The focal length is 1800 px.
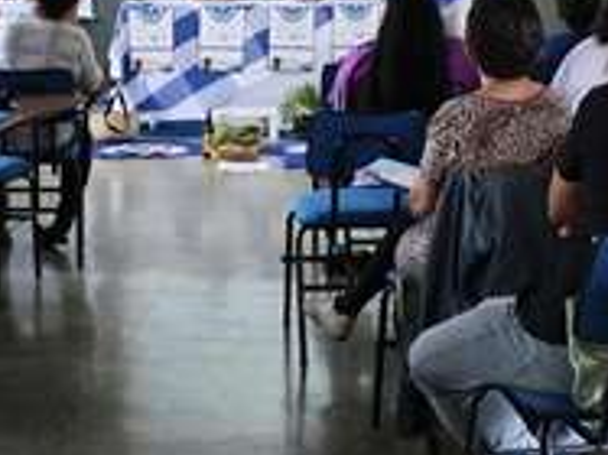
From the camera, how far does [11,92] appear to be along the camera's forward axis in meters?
7.10

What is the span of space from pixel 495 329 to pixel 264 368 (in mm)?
1802

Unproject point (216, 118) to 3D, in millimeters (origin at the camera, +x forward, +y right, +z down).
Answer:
(10688, -522, -647)

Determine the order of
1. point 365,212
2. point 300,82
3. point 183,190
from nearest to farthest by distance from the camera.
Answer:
point 365,212 < point 183,190 < point 300,82

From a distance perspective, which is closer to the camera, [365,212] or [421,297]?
[421,297]

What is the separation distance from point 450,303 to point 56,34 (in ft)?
12.5

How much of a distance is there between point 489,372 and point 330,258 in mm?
2371

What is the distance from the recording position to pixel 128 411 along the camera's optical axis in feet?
15.8

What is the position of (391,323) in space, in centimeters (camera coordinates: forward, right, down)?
(562, 27, 29)

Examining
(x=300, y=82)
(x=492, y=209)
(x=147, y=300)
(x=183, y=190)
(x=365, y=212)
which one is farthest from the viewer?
(x=300, y=82)

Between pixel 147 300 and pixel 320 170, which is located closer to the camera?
pixel 320 170

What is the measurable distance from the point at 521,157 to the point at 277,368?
4.79 feet

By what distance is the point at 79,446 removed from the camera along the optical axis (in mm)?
4496

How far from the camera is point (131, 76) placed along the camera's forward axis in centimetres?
1109

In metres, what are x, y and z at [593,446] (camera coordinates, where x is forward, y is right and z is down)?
(3.56, 0.56, 0.42)

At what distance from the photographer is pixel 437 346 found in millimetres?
3611

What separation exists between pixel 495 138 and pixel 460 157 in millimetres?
94

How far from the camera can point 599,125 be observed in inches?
131

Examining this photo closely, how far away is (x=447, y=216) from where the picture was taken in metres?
3.93

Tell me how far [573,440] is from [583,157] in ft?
2.79

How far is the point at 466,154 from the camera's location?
410 centimetres

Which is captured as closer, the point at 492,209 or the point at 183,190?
the point at 492,209

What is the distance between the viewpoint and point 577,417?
11.1ft
